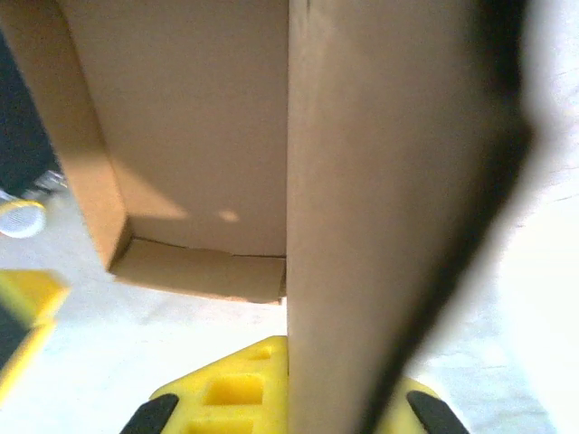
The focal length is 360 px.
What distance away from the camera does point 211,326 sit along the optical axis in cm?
40.5

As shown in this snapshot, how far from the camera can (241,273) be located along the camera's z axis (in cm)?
28.1

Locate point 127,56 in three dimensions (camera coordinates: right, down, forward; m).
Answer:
(-0.097, -0.100, 0.217)

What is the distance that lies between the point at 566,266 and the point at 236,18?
1.141ft

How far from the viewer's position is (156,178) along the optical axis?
0.27 m

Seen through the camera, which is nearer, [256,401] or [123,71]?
[256,401]

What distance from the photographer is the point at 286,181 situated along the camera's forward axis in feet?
0.83

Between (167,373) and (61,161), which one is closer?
(61,161)

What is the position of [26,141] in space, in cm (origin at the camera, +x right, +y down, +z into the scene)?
(-26.8, -8.0, 36.4)

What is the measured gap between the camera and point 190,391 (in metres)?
0.06

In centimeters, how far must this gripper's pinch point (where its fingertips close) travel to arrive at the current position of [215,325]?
33.2

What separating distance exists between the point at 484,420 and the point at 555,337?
0.11 metres

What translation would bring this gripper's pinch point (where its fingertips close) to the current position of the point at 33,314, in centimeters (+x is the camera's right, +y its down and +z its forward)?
(-12.6, 1.3, 8.2)

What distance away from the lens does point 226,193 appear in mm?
266

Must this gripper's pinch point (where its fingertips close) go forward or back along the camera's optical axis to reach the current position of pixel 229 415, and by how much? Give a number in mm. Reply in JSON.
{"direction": "back", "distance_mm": 34}

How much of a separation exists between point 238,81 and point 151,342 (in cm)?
33.6

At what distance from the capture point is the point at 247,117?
0.760 ft

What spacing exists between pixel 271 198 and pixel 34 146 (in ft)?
0.90

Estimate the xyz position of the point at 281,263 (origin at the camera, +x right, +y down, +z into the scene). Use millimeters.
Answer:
(-3, 36, 287)

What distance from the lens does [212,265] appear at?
287 millimetres

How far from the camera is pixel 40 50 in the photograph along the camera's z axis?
0.654 feet

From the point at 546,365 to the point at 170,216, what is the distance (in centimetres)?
36.8

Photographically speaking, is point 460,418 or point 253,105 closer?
point 253,105

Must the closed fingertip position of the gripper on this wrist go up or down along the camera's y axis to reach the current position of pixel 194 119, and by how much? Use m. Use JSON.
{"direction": "up", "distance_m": 0.101}

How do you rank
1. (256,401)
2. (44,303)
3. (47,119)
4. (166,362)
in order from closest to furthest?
(256,401) → (44,303) → (47,119) → (166,362)

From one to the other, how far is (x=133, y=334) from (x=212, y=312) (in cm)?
10.9

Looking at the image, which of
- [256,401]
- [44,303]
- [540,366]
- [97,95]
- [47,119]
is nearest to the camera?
[256,401]
